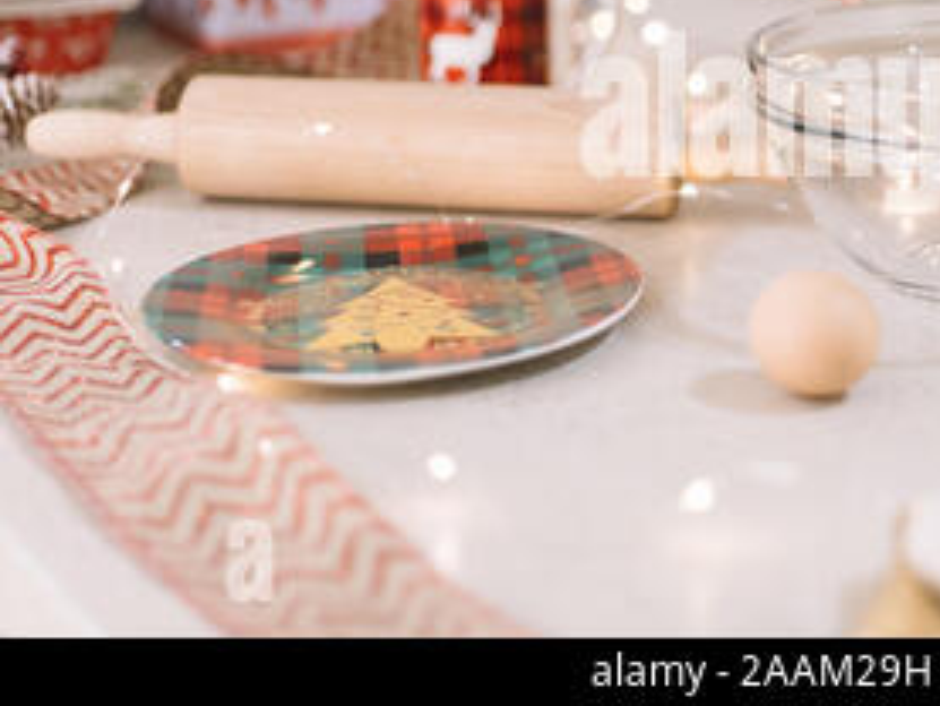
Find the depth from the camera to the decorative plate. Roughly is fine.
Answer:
4 ft
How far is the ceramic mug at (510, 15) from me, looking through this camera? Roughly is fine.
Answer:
5 ft
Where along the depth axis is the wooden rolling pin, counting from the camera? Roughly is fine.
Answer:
4 ft
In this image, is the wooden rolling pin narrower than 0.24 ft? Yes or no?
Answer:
yes
